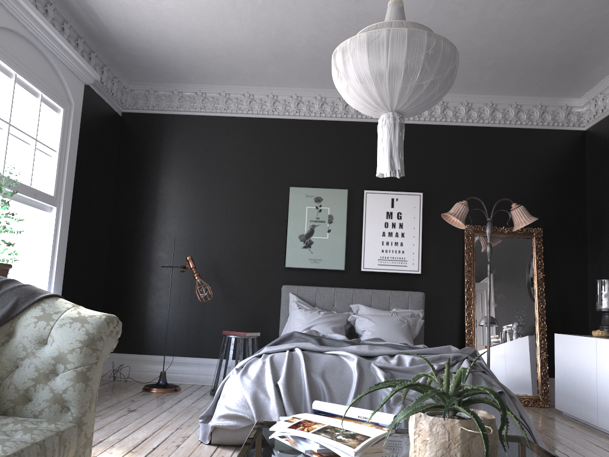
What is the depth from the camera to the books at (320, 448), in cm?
177.2
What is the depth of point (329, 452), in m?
1.751
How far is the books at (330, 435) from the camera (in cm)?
177.6
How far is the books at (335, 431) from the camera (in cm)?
178.6
